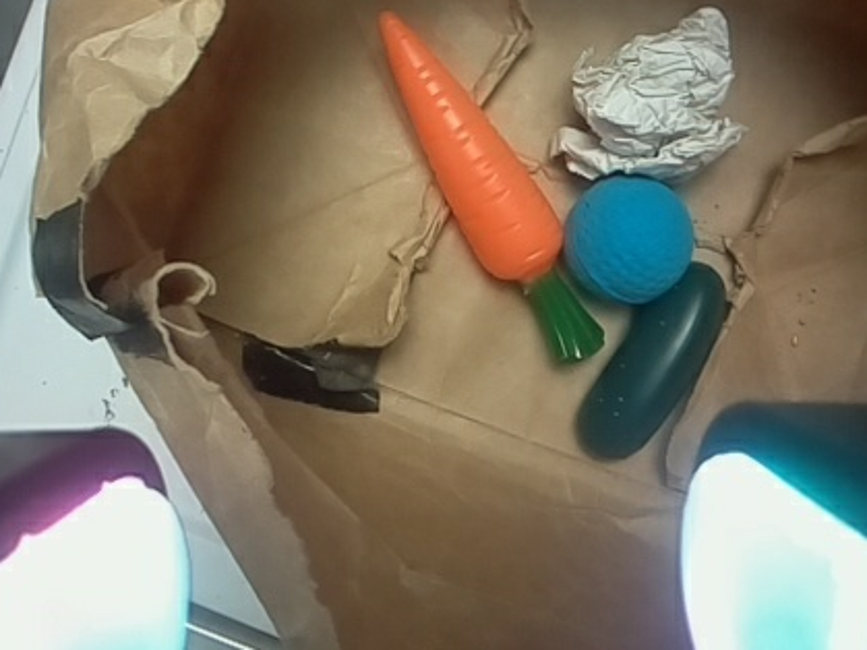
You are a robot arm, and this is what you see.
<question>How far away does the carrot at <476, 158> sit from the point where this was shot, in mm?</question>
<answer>206 millimetres</answer>
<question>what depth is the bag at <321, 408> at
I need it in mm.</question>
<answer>228 millimetres</answer>
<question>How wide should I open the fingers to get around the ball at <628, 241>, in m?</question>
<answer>0.037 metres</answer>
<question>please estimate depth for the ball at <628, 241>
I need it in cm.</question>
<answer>19.9 centimetres</answer>
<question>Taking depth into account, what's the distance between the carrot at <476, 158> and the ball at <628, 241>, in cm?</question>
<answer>5.0 centimetres</answer>
